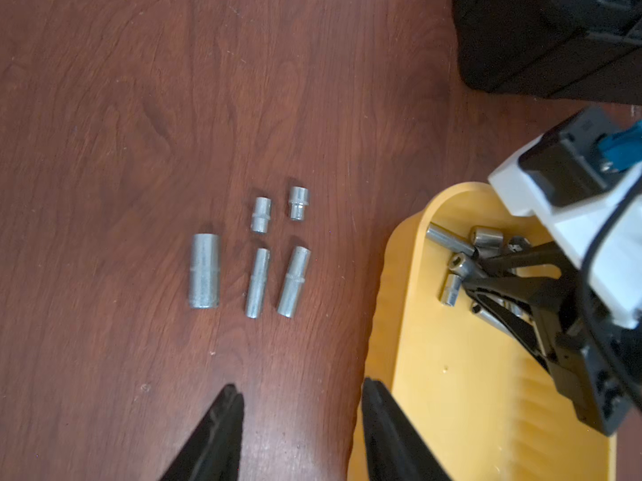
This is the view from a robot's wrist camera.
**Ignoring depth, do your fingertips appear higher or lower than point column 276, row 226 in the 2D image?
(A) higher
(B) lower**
(B) lower

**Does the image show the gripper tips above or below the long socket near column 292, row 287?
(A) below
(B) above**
(A) below

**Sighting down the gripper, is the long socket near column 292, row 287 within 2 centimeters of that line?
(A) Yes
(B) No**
(B) No

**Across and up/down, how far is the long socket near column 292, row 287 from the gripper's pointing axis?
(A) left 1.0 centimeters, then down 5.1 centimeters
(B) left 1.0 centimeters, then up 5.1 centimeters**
(A) left 1.0 centimeters, then down 5.1 centimeters

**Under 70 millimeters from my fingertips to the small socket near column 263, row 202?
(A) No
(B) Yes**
(A) No

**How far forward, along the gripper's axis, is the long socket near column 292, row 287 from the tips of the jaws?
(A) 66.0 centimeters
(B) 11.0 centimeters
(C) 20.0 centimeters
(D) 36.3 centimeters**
(B) 11.0 centimeters

